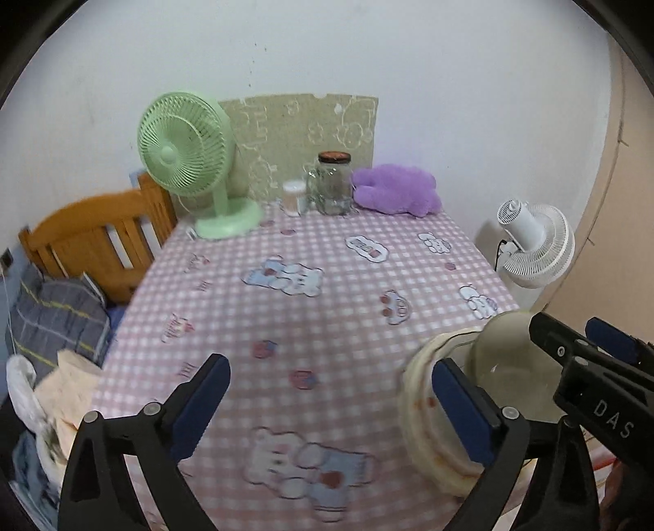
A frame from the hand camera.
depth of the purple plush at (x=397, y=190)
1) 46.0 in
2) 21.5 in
2
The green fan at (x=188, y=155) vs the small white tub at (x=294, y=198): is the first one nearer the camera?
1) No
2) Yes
2
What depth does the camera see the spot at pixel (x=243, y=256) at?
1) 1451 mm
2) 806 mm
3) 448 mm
3
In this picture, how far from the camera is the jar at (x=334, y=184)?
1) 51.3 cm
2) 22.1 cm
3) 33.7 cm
1
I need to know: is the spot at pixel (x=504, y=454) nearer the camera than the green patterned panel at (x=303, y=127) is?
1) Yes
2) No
1
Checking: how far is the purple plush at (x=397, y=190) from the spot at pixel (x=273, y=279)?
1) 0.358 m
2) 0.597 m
1
